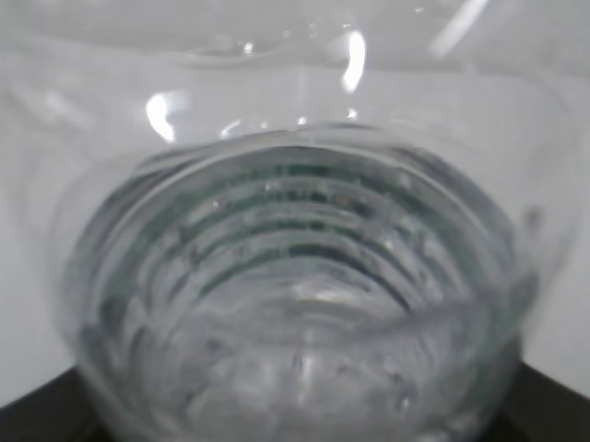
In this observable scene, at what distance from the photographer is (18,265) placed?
0.176m

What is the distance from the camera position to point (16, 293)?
0.164 metres

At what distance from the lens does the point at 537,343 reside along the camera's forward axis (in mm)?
147
